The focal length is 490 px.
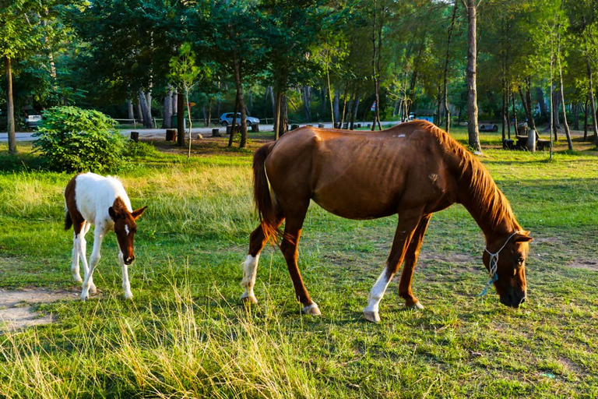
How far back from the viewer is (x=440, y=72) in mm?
34469

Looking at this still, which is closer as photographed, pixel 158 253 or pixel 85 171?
pixel 158 253

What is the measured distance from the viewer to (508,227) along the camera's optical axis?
16.3ft

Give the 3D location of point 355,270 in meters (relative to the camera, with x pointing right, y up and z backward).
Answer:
(0.78, -0.99, -6.74)

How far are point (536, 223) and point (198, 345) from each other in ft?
25.6

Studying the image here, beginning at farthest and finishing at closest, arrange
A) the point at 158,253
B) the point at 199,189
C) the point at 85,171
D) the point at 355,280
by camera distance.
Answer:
the point at 85,171 > the point at 199,189 > the point at 158,253 > the point at 355,280

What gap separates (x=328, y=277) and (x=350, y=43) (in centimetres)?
2470

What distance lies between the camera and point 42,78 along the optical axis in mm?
22734

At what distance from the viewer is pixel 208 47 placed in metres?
21.9

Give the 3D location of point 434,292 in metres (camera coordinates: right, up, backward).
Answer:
(1.61, -1.11, -5.80)

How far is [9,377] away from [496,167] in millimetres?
17873

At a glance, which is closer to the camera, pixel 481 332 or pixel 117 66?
pixel 481 332

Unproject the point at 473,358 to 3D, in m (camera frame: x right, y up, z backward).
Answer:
(1.47, -1.34, -4.11)

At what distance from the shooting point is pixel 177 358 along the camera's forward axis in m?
3.69

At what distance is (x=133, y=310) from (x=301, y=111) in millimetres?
57786

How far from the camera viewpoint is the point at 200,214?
995cm

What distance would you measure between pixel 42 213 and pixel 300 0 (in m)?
17.3

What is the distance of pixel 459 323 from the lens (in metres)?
4.83

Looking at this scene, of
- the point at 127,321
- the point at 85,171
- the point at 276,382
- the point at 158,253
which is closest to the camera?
the point at 276,382

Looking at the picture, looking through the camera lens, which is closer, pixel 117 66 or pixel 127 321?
pixel 127 321

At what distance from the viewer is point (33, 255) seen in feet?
25.2

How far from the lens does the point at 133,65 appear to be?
23.7 metres

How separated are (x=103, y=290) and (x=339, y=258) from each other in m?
3.33
